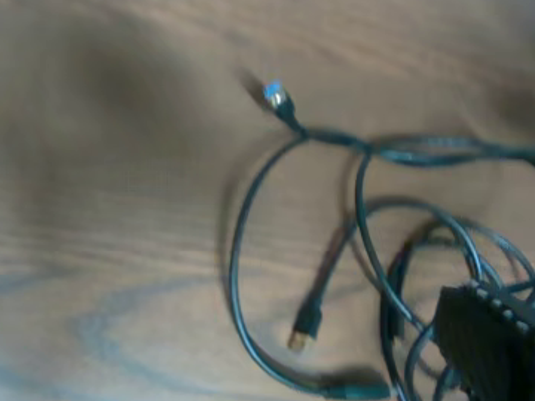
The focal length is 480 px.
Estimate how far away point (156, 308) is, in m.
0.312
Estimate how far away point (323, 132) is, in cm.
39.2
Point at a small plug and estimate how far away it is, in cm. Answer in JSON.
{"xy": [308, 321], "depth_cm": 33.5}
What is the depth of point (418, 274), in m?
0.378
